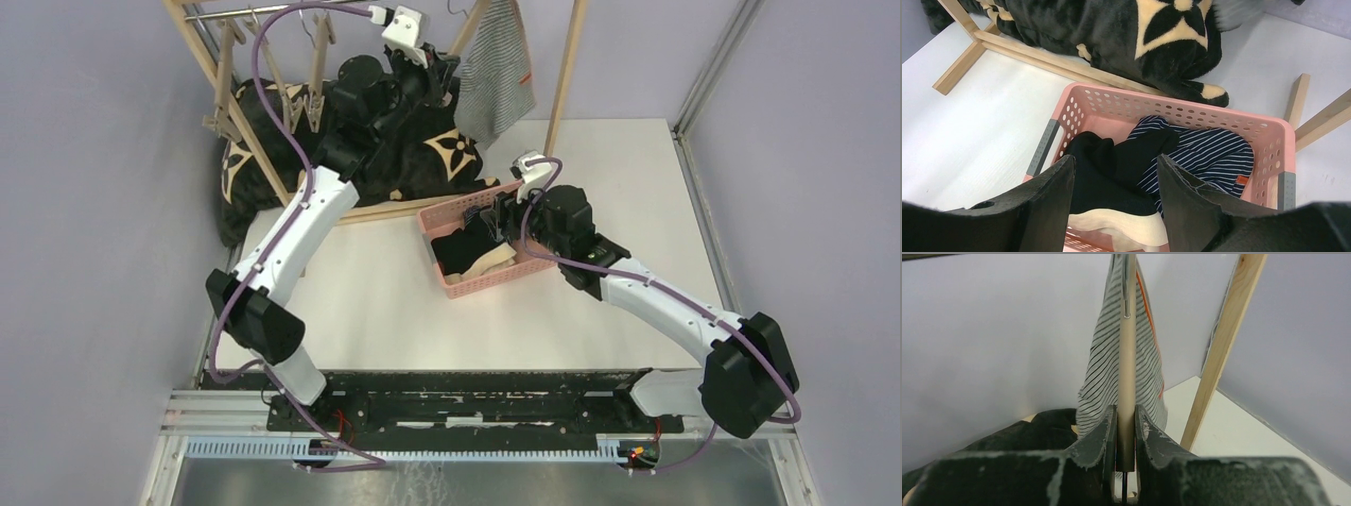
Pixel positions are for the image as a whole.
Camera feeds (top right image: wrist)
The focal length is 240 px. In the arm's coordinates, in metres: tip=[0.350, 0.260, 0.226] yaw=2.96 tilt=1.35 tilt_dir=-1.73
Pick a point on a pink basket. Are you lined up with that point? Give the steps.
Pink basket: at (1183, 105)
Where the gripper would land if lowered vertically: (1128, 198)
Gap right in the picture: about 0.073 m
Gap up in the picture: about 0.118 m
Picture right, in the arm's axes = (cos(yaw), sin(yaw)) = (cos(2.96), sin(2.96)) = (-0.984, 0.181)
Picture up, in the arm's axes = (-sin(yaw), cos(yaw)) = (-0.181, -0.984)
Move = gap right * picture right + gap up * picture up = 0.073 * (-0.984, 0.181) + 0.118 * (-0.181, -0.984) = (-0.093, -0.103) m
Target = tip + move = (0.350, 0.260) + (-0.093, -0.103) = (0.257, 0.157) m
Distance to move = sqrt((-0.093)^2 + (-0.103)^2) = 0.139 m
Lined up (within 0.02 m)? 0.139 >= 0.02, so no
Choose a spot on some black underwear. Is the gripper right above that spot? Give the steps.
Black underwear: at (1100, 187)
Where the gripper would land if lowered vertically: (1128, 198)
Gap right in the picture: about -0.033 m
Gap up in the picture: about 0.013 m
Picture right, in the arm's axes = (cos(yaw), sin(yaw)) = (cos(2.96), sin(2.96)) = (-0.984, 0.181)
Picture up, in the arm's axes = (-sin(yaw), cos(yaw)) = (-0.181, -0.984)
Move = gap right * picture right + gap up * picture up = -0.033 * (-0.984, 0.181) + 0.013 * (-0.181, -0.984) = (0.030, -0.019) m
Target = tip + move = (0.350, 0.260) + (0.030, -0.019) = (0.380, 0.241) m
Distance to move = sqrt(0.030^2 + (-0.019)^2) = 0.036 m
Lined up (within 0.02 m)? 0.036 >= 0.02, so no
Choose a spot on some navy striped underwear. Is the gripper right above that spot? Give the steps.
Navy striped underwear: at (1211, 156)
Where the gripper would land if lowered vertically: (1128, 198)
Gap right in the picture: about 0.108 m
Gap up in the picture: about 0.063 m
Picture right, in the arm's axes = (cos(yaw), sin(yaw)) = (cos(2.96), sin(2.96)) = (-0.984, 0.181)
Picture up, in the arm's axes = (-sin(yaw), cos(yaw)) = (-0.181, -0.984)
Move = gap right * picture right + gap up * picture up = 0.108 * (-0.984, 0.181) + 0.063 * (-0.181, -0.984) = (-0.118, -0.042) m
Target = tip + move = (0.350, 0.260) + (-0.118, -0.042) = (0.232, 0.218) m
Distance to move = sqrt((-0.118)^2 + (-0.042)^2) = 0.125 m
Lined up (within 0.02 m)? 0.125 >= 0.02, so no
